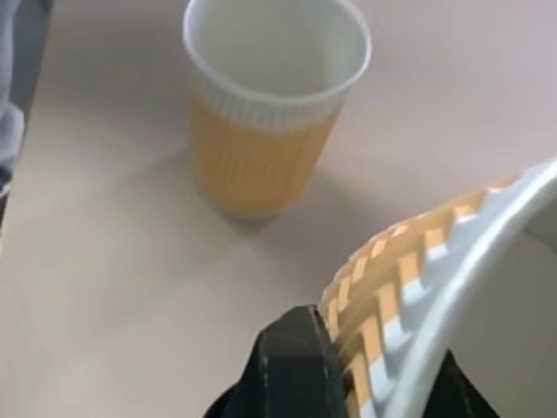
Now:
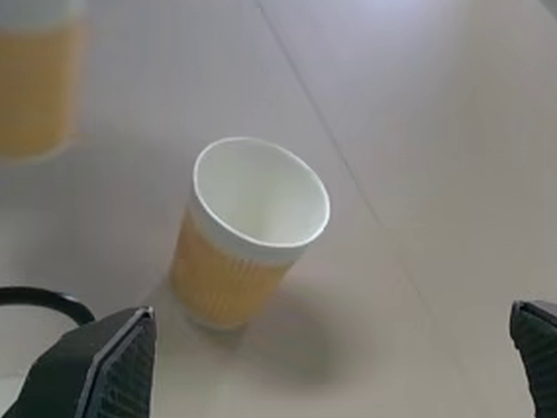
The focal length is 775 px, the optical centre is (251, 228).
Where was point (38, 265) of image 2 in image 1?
hidden
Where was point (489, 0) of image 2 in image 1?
out of view
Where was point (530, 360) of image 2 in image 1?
on the gripper
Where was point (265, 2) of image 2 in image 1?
out of view
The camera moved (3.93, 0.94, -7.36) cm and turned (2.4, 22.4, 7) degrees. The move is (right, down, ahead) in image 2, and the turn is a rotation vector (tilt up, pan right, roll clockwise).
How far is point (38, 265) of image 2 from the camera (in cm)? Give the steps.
Match in image 1: hidden, so can't triangulate
Depth ≈ 41.0 cm
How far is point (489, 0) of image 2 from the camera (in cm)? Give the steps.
Match in image 1: out of view, so can't triangulate
Depth ≈ 87.1 cm
